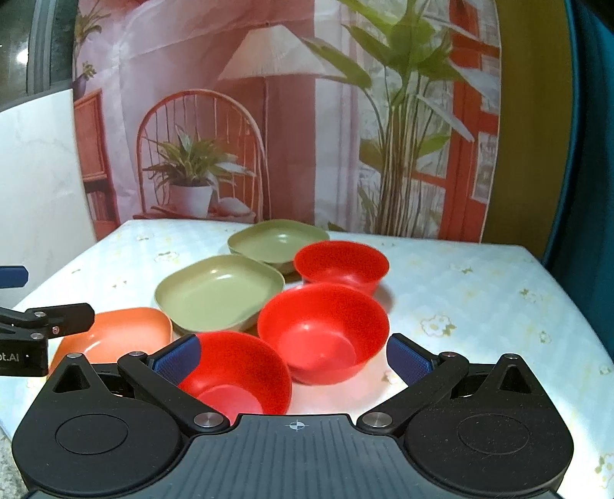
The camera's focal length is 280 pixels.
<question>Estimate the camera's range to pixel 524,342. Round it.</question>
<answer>Close to 26 cm.</answer>
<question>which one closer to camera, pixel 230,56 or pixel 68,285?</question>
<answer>It's pixel 68,285.</answer>
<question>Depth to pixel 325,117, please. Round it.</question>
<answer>54 cm from the camera.</answer>
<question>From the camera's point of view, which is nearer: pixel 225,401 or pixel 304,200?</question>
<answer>Going with pixel 225,401.</answer>
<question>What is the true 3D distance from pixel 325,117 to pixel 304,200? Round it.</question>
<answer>It's about 20 cm.</answer>
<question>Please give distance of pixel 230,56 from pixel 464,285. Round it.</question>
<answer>The distance is about 66 cm.</answer>
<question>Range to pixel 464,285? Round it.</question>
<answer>I'd estimate 38 cm.</answer>
